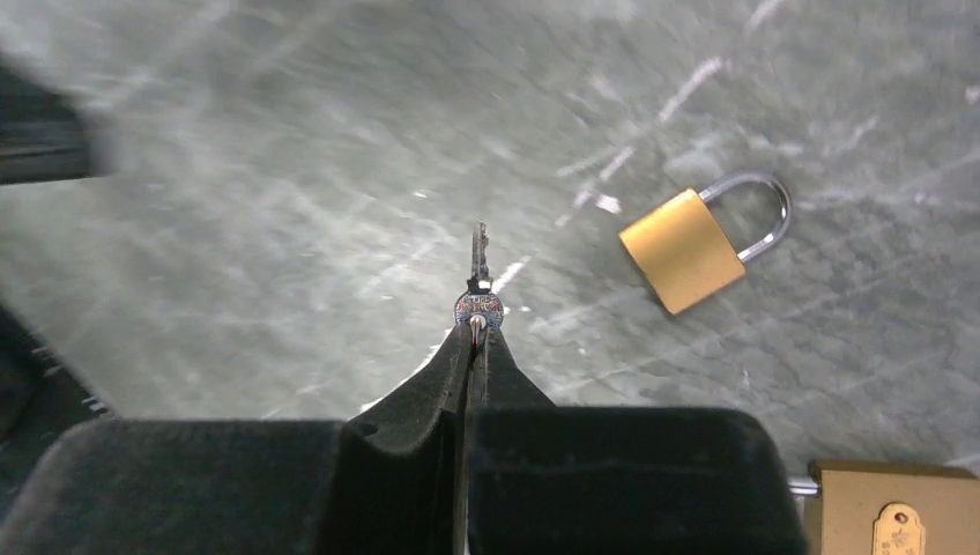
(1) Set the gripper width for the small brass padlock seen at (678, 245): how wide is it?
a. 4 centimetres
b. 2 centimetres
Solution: a
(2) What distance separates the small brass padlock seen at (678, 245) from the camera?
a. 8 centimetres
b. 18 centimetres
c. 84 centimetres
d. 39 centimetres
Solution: b
